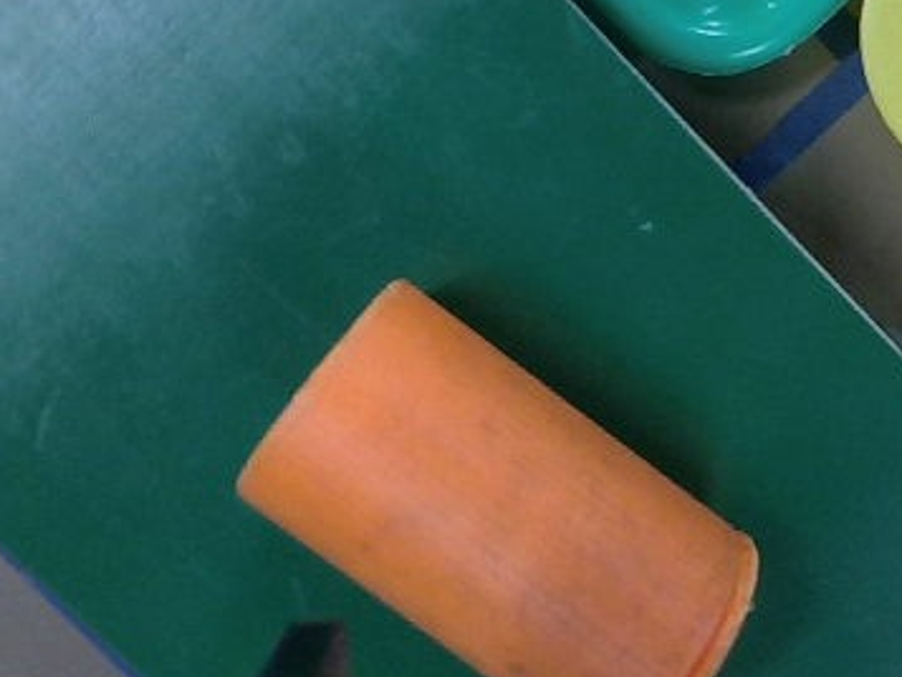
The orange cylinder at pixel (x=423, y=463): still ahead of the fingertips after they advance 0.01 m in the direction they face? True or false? true
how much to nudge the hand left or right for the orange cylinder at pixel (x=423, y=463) 42 mm left to line up with the orange cylinder at pixel (x=423, y=463).
